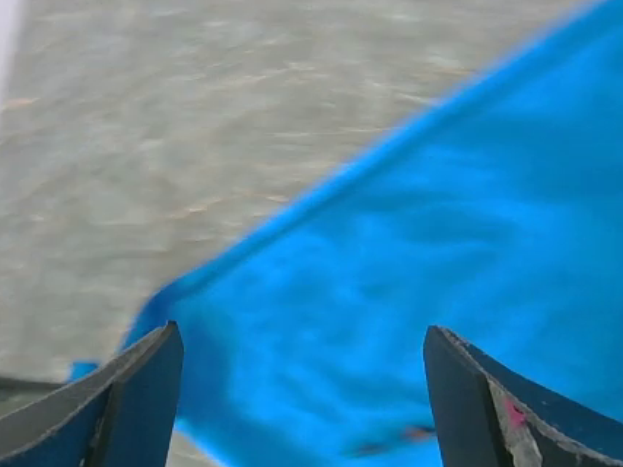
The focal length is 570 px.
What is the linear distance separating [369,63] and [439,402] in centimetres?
23.2

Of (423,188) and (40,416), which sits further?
(423,188)

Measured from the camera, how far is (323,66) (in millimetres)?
343

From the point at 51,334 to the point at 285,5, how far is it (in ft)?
1.055

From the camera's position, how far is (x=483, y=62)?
285 millimetres

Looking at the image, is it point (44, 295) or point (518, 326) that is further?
point (44, 295)

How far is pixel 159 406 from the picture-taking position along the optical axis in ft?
0.415

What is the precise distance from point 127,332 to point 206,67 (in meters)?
0.198

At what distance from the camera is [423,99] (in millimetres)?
301

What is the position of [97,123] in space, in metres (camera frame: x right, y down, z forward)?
(-0.177, -0.091, 0.473)

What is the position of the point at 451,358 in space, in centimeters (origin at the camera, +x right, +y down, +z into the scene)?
(3.1, 2.7, 12.4)

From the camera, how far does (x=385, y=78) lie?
317mm

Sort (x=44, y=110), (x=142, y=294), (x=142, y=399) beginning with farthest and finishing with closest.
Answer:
(x=44, y=110)
(x=142, y=294)
(x=142, y=399)

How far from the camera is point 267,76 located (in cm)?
36.8

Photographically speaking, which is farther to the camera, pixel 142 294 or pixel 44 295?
pixel 44 295

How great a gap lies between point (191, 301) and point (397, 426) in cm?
16.5

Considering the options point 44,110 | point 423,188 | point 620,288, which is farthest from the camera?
point 44,110

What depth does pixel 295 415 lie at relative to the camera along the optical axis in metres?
0.318

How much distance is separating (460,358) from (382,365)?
0.585 ft

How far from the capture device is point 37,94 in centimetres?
53.8

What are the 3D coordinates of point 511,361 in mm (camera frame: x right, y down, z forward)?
(90, 58, 255)

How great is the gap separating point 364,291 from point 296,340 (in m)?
0.052

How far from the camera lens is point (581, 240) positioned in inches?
9.65
